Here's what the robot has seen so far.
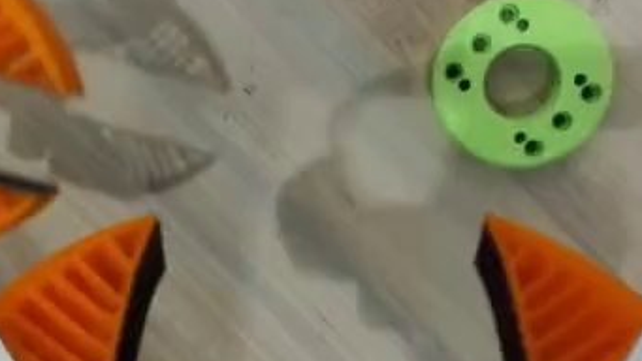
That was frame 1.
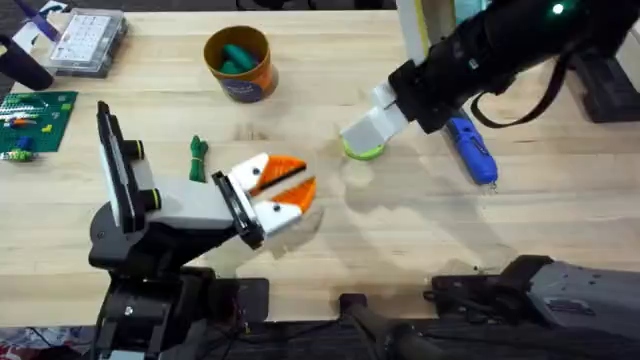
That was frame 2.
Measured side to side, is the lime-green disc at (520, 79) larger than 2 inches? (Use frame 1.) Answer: yes
